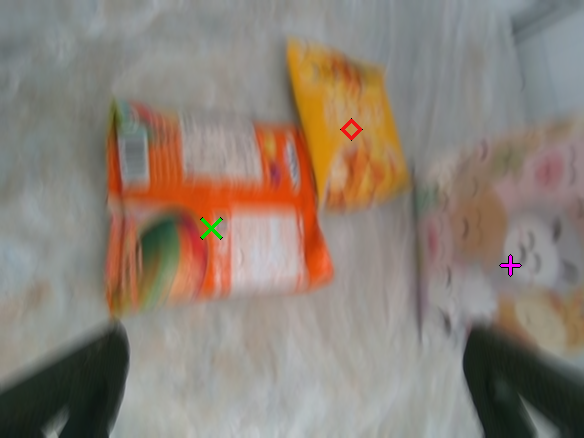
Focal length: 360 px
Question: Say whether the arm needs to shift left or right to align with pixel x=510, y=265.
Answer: The answer is right.

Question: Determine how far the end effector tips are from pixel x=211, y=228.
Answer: My estimate: 155mm.

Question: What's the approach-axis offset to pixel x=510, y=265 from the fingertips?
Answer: 170mm from the fingertips.

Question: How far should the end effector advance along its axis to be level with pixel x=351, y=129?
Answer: 271mm along the approach axis.

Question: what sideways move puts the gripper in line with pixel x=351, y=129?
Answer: 55mm right, more or less.

